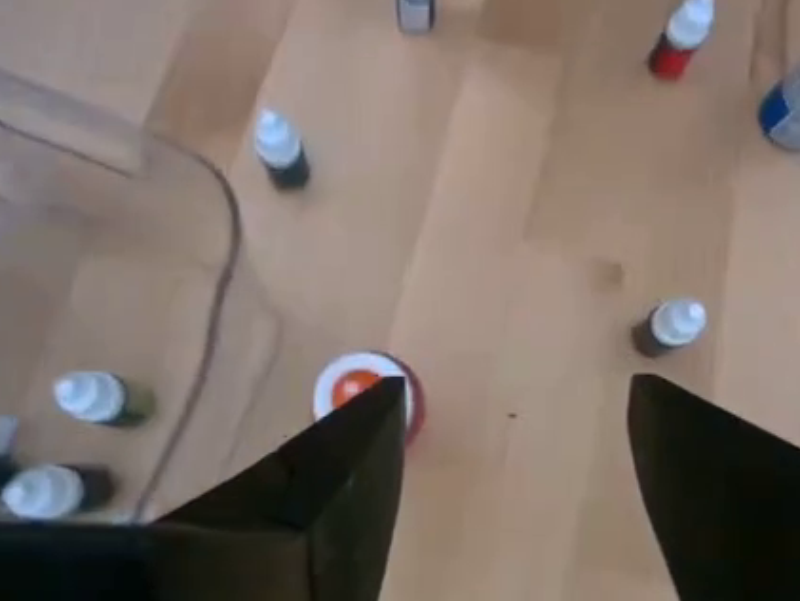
<question>Is the white cap at [690, 25] right of the gripper or left of it?</question>
<answer>I'm going with right.</answer>
<question>How much more must the gripper move forward for its fingers to be level with the white cap at [690, 25]? Report lengths in centimeters.</question>
<answer>Around 23.0 cm to go.</answer>
<question>Which direction, up or down in its own view, must the hand go to point right at the white cap at [690, 25]?</question>
<answer>Camera frame says up.</answer>
